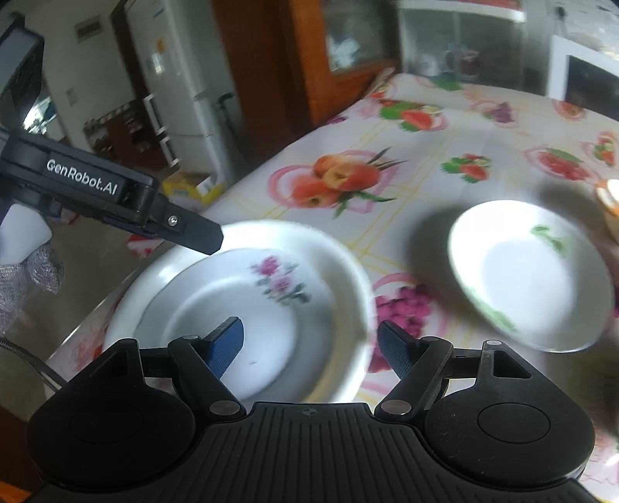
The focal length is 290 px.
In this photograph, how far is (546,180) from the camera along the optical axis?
31.9cm

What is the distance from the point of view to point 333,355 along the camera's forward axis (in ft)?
0.60

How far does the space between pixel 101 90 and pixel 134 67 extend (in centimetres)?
47.3

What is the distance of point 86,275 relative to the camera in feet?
5.21

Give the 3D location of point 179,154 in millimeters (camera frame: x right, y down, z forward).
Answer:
(-721, -559, 1410)

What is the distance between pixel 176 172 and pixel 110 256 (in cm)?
88.4

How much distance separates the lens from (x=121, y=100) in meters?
2.50

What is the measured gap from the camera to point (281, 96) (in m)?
0.58

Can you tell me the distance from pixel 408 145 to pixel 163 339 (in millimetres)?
430

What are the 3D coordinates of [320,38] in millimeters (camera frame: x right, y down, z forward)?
(19, -448, 472)

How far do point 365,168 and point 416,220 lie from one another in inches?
5.27

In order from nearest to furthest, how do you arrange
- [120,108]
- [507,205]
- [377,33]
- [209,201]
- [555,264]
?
[555,264], [507,205], [377,33], [209,201], [120,108]

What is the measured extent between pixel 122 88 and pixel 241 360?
12.141 feet

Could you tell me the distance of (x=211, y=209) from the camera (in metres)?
0.37

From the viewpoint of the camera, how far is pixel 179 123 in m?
1.19

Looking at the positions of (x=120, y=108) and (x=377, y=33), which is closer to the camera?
(x=377, y=33)

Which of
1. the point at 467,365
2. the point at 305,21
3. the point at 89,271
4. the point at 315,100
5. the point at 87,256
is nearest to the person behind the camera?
the point at 467,365

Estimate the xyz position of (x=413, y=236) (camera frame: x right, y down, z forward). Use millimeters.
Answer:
(104, -21, 282)

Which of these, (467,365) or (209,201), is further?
(209,201)

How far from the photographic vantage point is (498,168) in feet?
1.15

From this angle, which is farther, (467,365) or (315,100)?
(315,100)

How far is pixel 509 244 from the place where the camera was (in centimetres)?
24.2

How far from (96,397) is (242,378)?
0.16m
